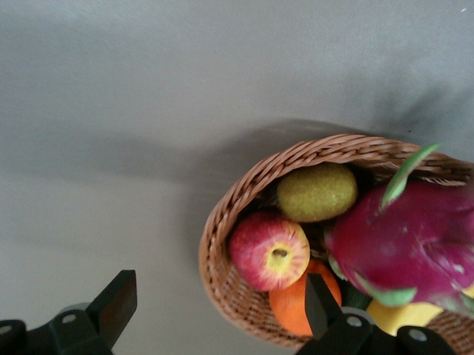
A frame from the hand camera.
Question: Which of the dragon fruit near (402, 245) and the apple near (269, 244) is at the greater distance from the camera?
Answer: the apple

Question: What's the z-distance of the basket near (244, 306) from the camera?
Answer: ~29.9 centimeters

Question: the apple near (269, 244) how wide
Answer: ~6.5 centimeters

